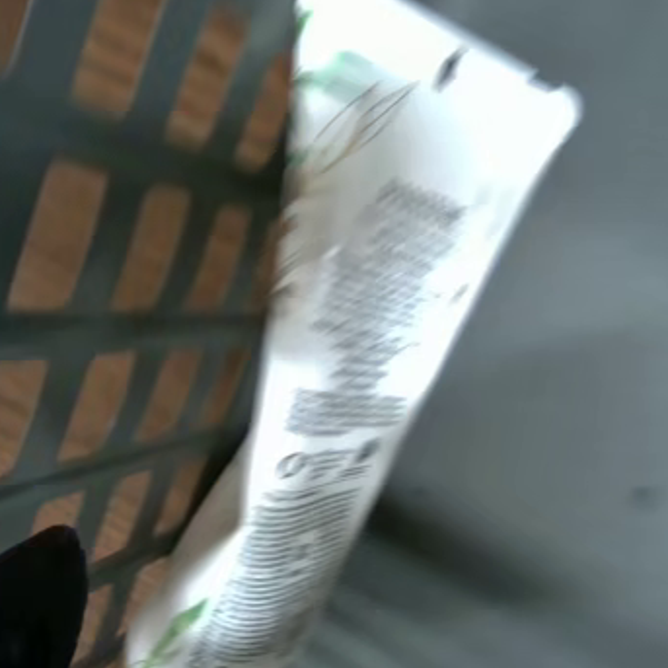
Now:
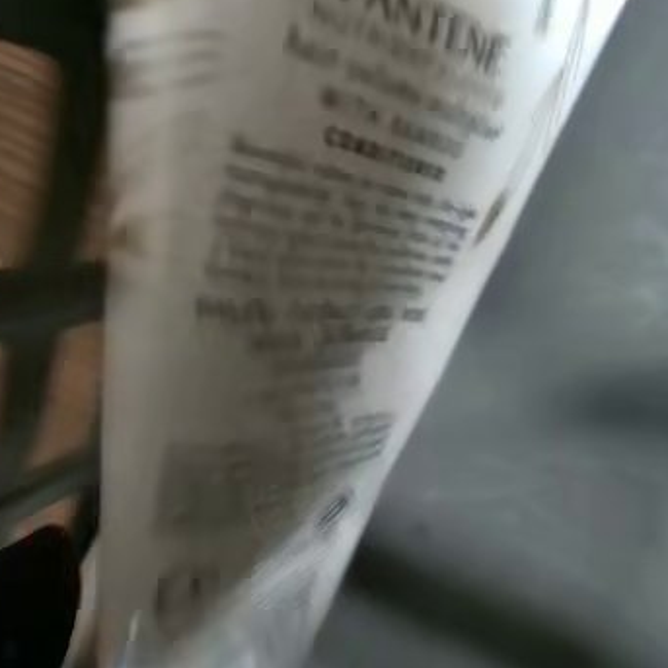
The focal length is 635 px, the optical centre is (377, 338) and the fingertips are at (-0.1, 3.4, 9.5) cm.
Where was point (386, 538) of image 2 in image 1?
[396, 498]
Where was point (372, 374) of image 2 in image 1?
[393, 370]
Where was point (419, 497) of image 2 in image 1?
[419, 470]
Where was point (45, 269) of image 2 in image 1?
[228, 313]
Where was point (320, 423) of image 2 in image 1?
[365, 394]
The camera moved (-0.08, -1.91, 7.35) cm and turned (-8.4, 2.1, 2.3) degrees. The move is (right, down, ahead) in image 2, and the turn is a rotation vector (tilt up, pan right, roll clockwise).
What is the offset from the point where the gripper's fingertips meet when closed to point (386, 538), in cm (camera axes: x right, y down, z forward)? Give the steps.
Match in image 1: (396, 498)
Lens distortion: small
Without the rotation = (396, 498) rotated by (8.4, -2.1, -2.3) degrees = (377, 401)
Parallax in y = 401 - 538 = -137 px
Pixels from centre = 401 - 338 = 63 px
Depth = (focal length · move down - pixels from centre · move ahead) / parallax = (635 · (-1.91) - 63 · 7.35) / (-137) = (-1212.85 - 463.05) / (-137) = -1675.9 / (-137) = 12.2 cm
Right of the camera = (x - centre x) · depth / focal length = (386 - 377) · 12.2 / 635 = 0.2 cm
Down from the camera = (y - centre y) · depth / focal length = (538 - 338) · 12.2 / 635 = 3.8 cm
From the fingertips = (right, down, depth) - fingertips = (0.2, 3.8, 12.2) - (-0.1, 3.4, 9.5) = (0.3, 0.4, 2.7) cm
Is that point where the fingertips would close? no
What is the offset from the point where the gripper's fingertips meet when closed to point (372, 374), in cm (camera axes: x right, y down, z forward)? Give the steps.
Match in image 1: (393, 370)
Lens distortion: small
Without the rotation = (393, 370) rotated by (8.4, -2.1, -2.3) degrees = (369, 277)
Parallax in y = 277 - 374 = -97 px
Pixels from centre = 277 - 338 = -61 px
Depth = (focal length · move down - pixels from centre · move ahead) / parallax = (635 · (-1.91) - (-61) · 7.35) / (-97) = (-1212.85 - (-448.35)) / (-97) = -764.5 / (-97) = 7.9 cm
Right of the camera = (x - centre x) · depth / focal length = (372 - 377) · 7.9 / 635 = -0.1 cm
Down from the camera = (y - centre y) · depth / focal length = (374 - 338) · 7.9 / 635 = 0.4 cm
From the fingertips = (right, down, depth) - fingertips = (-0.1, 0.4, 7.9) - (-0.1, 3.4, 9.5) = (0.0, -3.0, -1.6) cm
Is that point where the fingertips would close? no
